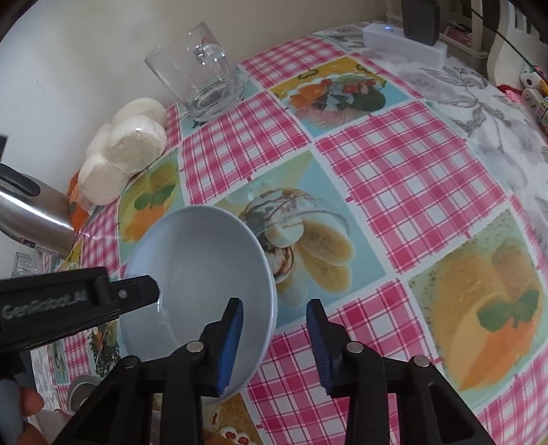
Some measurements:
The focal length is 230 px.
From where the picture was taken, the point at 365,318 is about 5 inches away.
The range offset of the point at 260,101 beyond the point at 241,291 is 5 inches.
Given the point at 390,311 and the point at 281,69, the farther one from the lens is the point at 281,69.
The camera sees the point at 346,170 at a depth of 6 inches.
